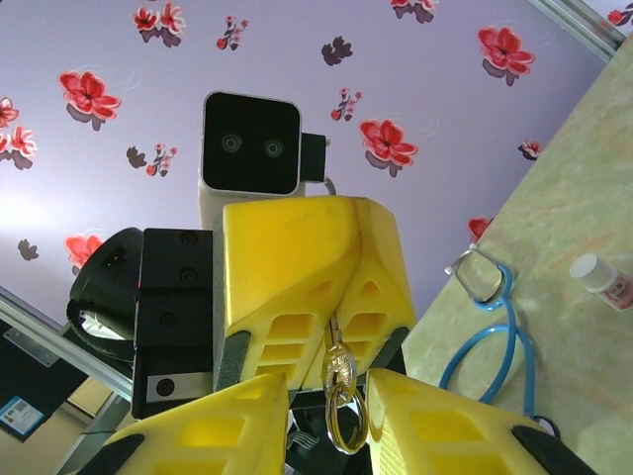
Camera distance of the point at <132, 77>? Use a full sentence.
Along the camera's viewing axis, the point at <132, 77> is 694mm out.

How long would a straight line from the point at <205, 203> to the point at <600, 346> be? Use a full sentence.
A string stretched from the point at <205, 203> to the point at <600, 346> would measure 345mm.

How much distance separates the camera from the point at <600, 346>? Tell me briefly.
The point at <600, 346> is at a depth of 323mm.

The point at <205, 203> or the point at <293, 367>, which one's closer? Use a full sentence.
The point at <293, 367> and the point at <205, 203> differ in depth, and the closer of them is the point at <293, 367>.

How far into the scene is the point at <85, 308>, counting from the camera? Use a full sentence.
The z-distance from the camera to the point at <85, 308> is 207mm.

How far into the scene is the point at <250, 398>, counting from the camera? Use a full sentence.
In camera coordinates, the point at <250, 398> has a depth of 77mm.

